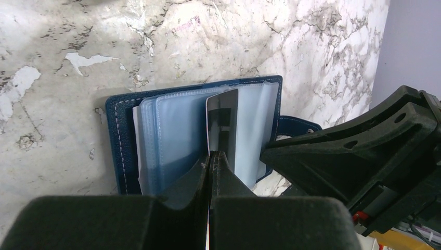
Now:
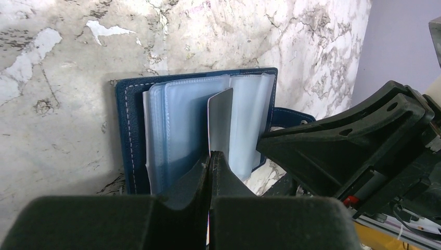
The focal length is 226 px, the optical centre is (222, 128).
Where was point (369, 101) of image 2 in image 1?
[379, 109]
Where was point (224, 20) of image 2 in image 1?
[216, 33]
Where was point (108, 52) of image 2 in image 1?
[90, 82]
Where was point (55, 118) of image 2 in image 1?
[39, 151]
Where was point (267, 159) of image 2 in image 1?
[273, 169]
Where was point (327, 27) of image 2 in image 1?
[338, 25]
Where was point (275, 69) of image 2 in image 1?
[279, 76]
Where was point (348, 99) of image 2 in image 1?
[367, 96]
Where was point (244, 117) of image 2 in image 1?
[244, 130]
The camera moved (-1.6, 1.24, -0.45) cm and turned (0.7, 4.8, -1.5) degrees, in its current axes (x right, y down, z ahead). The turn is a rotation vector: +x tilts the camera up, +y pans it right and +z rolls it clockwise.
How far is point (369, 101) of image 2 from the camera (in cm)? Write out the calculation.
Same point in image 1: (379, 109)
Lens distortion: small
Without the rotation = (379, 109) rotated by (-0.7, -4.8, 1.5) degrees = (353, 116)
Parallax in x = 353 - 369 = -16 px
Pixels from centre = 353 - 222 = 131 px
Depth = (focal length * move right - pixels from centre * move ahead) / parallax = (226 * (-1.6) - 131 * (-0.45)) / (-16) = (-361.6 - (-58.95)) / (-16) = -302.65 / (-16) = 18.9 cm
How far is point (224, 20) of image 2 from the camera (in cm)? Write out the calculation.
Same point in image 1: (216, 33)
Lens distortion: small
Without the rotation = (216, 33) rotated by (-0.7, -4.8, 1.5) degrees = (200, 35)
Parallax in x = 200 - 224 = -24 px
Pixels from centre = 200 - 222 = -22 px
Depth = (focal length * move right - pixels from centre * move ahead) / parallax = (226 * (-1.6) - (-22) * (-0.45)) / (-24) = (-361.6 - 9.9) / (-24) = -371.5 / (-24) = 15.5 cm
